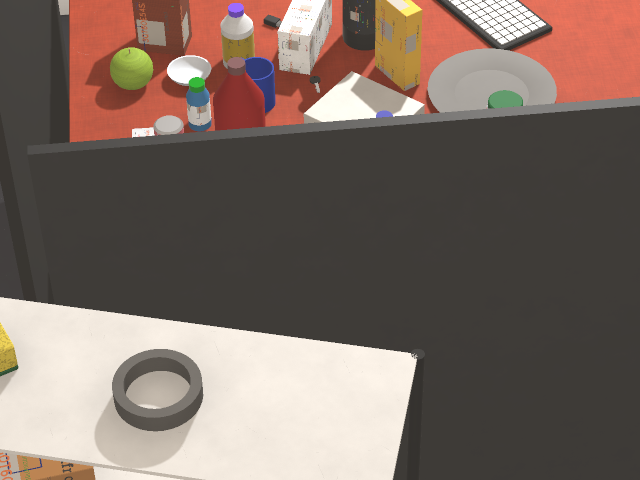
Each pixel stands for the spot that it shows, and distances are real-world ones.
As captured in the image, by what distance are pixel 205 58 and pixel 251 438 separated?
157.9 cm

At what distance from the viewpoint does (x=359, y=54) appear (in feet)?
10.964

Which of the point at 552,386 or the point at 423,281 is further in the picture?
the point at 552,386

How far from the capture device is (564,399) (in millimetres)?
3031

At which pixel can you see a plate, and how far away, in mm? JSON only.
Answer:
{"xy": [486, 76], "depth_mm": 3282}

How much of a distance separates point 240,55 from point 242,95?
444mm

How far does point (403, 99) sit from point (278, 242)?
631 millimetres

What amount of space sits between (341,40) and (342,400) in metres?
1.570

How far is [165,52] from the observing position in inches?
131.85

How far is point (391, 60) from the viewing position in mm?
3250

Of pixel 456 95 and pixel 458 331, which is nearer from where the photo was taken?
pixel 458 331

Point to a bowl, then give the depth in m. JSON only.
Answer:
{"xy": [188, 69], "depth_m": 3.309}

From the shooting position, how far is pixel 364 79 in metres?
3.244

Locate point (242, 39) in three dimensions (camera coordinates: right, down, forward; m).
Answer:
(-0.149, -0.386, 3.255)

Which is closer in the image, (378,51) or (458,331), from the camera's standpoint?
(458,331)

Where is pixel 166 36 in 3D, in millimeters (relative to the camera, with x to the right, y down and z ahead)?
(-301, -399, 3320)

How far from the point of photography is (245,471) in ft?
6.057

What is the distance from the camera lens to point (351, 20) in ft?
10.857

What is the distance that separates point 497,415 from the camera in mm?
3043
